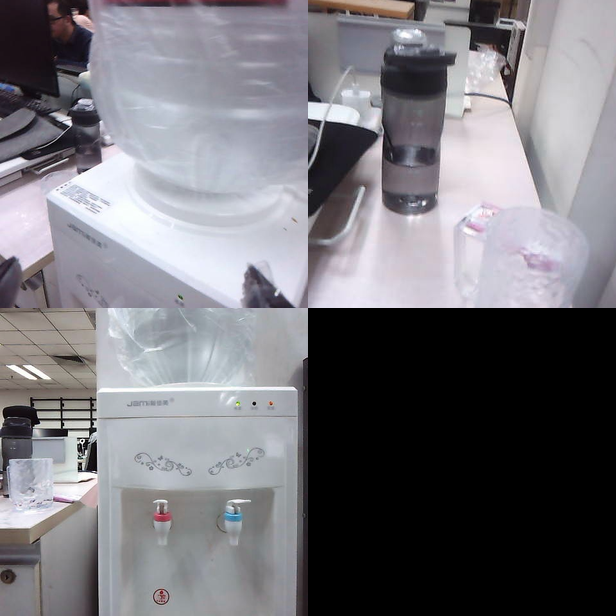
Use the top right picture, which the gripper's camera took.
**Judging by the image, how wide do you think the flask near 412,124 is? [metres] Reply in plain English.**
Maybe 0.069m.

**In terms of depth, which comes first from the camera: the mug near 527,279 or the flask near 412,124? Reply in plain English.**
The closer one is the mug.

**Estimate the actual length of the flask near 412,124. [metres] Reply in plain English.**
Approximately 0.205m.

